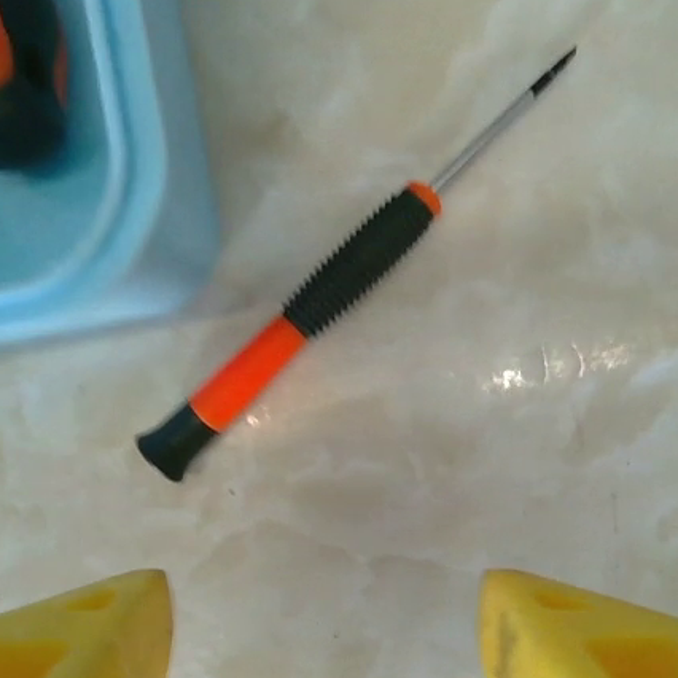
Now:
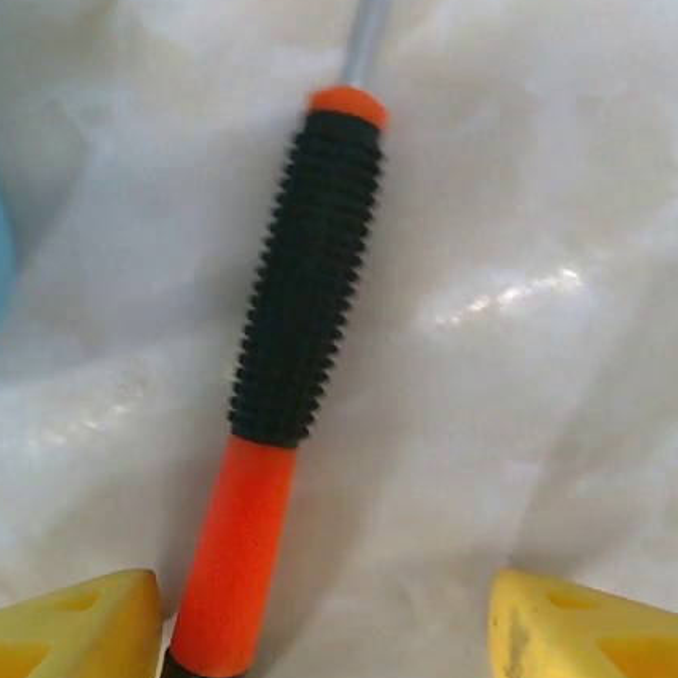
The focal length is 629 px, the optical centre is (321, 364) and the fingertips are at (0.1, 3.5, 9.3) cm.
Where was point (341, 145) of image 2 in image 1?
[407, 211]
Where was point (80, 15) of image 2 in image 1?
[266, 123]
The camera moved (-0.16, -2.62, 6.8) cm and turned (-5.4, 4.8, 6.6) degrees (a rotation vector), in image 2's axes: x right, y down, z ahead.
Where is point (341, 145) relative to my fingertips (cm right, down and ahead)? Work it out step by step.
Same point in image 1: (407, 211)
Lens distortion: small
With the camera's turn undone = (407, 211) rotated by (5.4, -4.8, -6.6) degrees = (334, 142)
Disparity in x = 334 − 341 = -7 px, too small to triangulate
Estimated depth ≈ 7.8 cm
Right of the camera = (x − centre x) × depth / focal length = (341 − 321) × 7.8 / 629 = 0.2 cm
Down from the camera = (y − centre y) × depth / focal length = (145 − 364) × 7.8 / 629 = -2.7 cm
From the fingertips = (right, down, depth) − fingertips = (0.2, -2.7, 7.8) − (0.1, 3.5, 9.3) = (0.1, -6.2, -1.5) cm
Is that point where the fingertips would close? no
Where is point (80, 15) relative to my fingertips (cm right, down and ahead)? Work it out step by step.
Same point in image 1: (266, 123)
Lens distortion: small
With the camera's turn undone = (266, 123) rotated by (5.4, -4.8, -6.6) degrees = (176, 60)
Disparity in x = 176 − 80 = 96 px
Pixels from centre = 176 − 321 = -145 px
Depth = (focal length × move right − pixels from centre × move ahead) / disparity = (629 × (-0.16) − (-145) × 6.8) / 96 = (-100.64 − (-986)) / 96 = 885.36 / 96 = 9.2 cm
Right of the camera = (x − centre x) × depth / focal length = (80 − 321) × 9.2 / 629 = -3.5 cm
Down from the camera = (y − centre y) × depth / focal length = (15 − 364) × 9.2 / 629 = -5.1 cm
From the fingertips = (right, down, depth) − fingertips = (-3.5, -5.1, 9.2) − (0.1, 3.5, 9.3) = (-3.6, -8.6, -0.1) cm
Is that point where the fingertips would close? no
